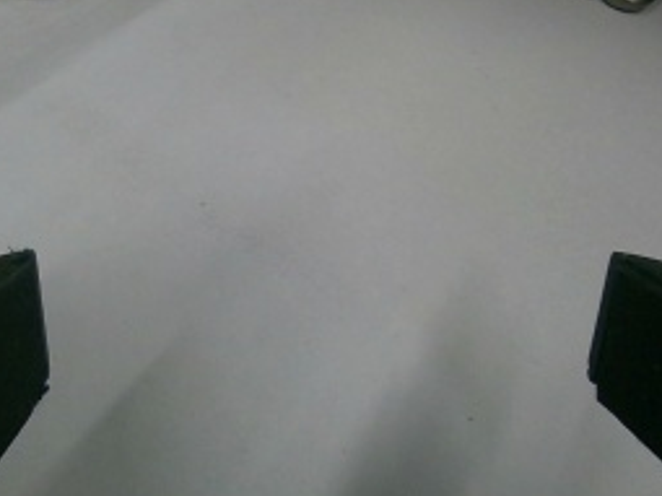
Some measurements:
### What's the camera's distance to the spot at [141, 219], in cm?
13.9cm from the camera.

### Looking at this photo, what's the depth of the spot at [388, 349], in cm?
It's 13.4cm away.

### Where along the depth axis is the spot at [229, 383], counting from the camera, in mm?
Roughly 121mm.

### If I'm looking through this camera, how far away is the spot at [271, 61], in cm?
Somewhere near 18.5cm.

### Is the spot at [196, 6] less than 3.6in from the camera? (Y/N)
N

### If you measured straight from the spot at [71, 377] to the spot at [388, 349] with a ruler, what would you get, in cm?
Around 7.0cm.

